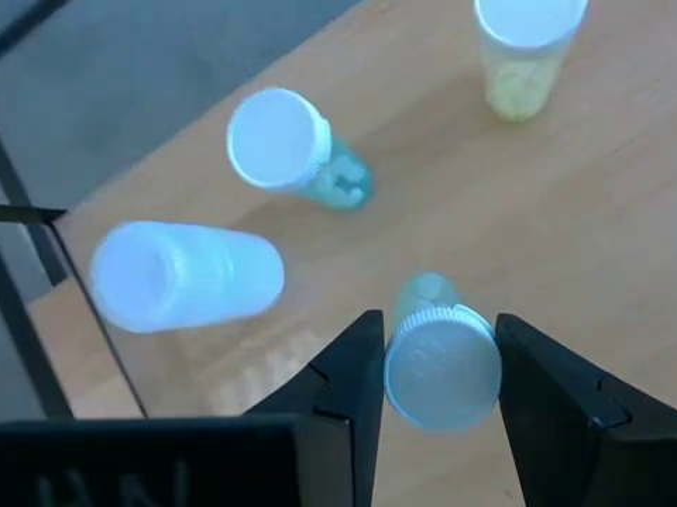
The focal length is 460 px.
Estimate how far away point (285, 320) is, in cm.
18.2
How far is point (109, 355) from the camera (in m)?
0.197
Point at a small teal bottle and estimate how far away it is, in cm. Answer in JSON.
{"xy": [289, 155], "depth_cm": 11.8}
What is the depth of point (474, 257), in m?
0.169
